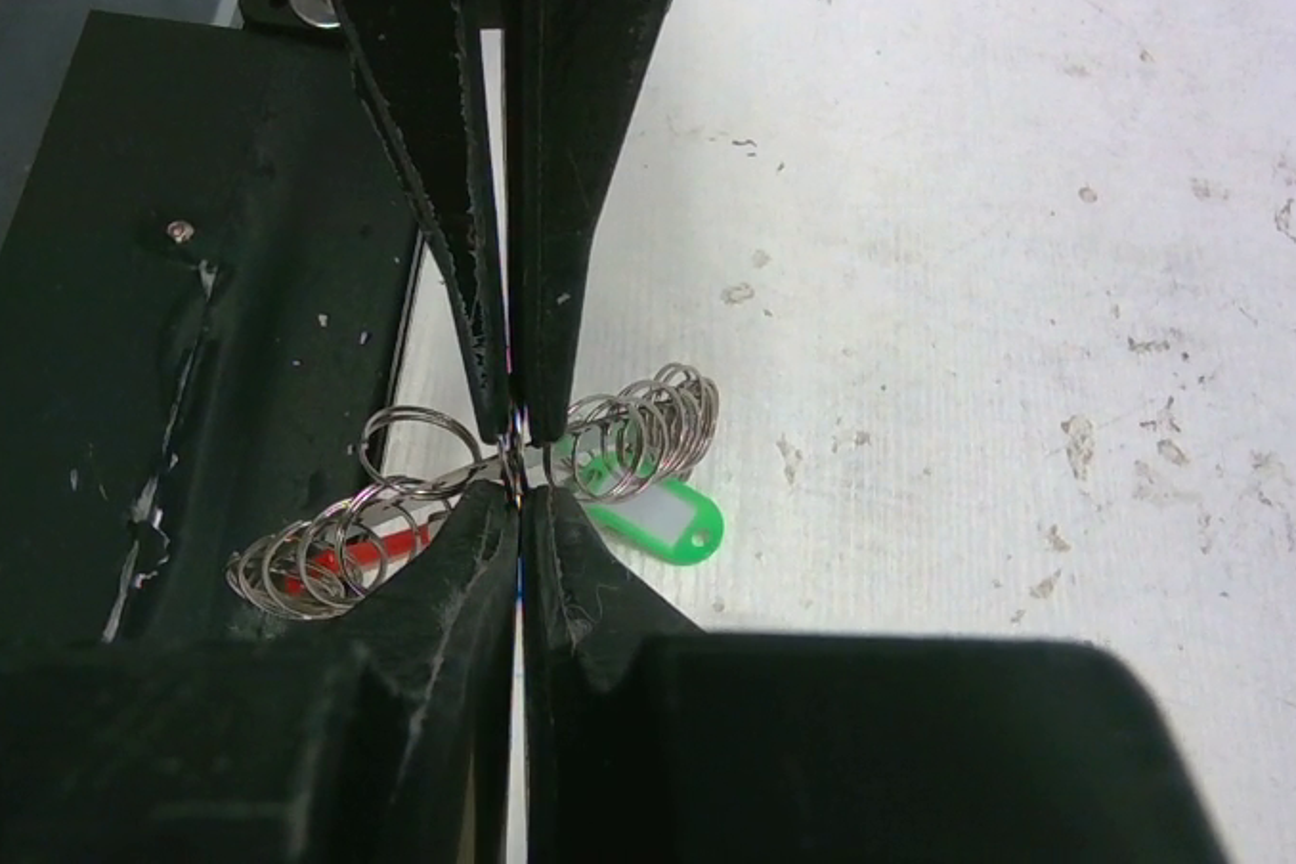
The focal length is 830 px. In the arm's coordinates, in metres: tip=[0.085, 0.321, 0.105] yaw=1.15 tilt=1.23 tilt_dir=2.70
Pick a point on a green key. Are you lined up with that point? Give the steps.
Green key: pixel (652, 518)
Going straight down, the gripper lands at: (505, 588)
Error right in the image ≈ 0.044 m
Error up in the image ≈ 0.021 m
Image right, in the arm's axes = (cos(yaw), sin(yaw)) = (cos(1.15), sin(1.15)) = (0.408, 0.913)
Image up, in the arm's axes = (-sin(yaw), cos(yaw)) = (-0.913, 0.408)
Move = error right · image right + error up · image up = 0.044 · (0.408, 0.913) + 0.021 · (-0.913, 0.408) = (-0.001, 0.049) m
New position = tip + move = (0.085, 0.321) + (-0.001, 0.049) = (0.084, 0.370) m
Length of the move = √((-0.001)² + 0.049²) = 0.049 m
Lined up (within 0.02 m)? 0.049 ≥ 0.02, so no
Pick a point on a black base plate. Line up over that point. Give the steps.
Black base plate: pixel (209, 234)
Going straight down, the gripper lands at: (505, 588)
Error right in the image ≈ -0.101 m
Error up in the image ≈ 0.115 m
Image right, in the arm's axes = (cos(yaw), sin(yaw)) = (cos(1.15), sin(1.15)) = (0.408, 0.913)
Image up, in the arm's axes = (-sin(yaw), cos(yaw)) = (-0.913, 0.408)
Move = error right · image right + error up · image up = -0.101 · (0.408, 0.913) + 0.115 · (-0.913, 0.408) = (-0.146, -0.045) m
New position = tip + move = (0.085, 0.321) + (-0.146, -0.045) = (-0.061, 0.276) m
Length of the move = √((-0.146)² + (-0.045)²) = 0.153 m
Lined up before moving (within 0.02 m)? 0.153 ≥ 0.02, so no
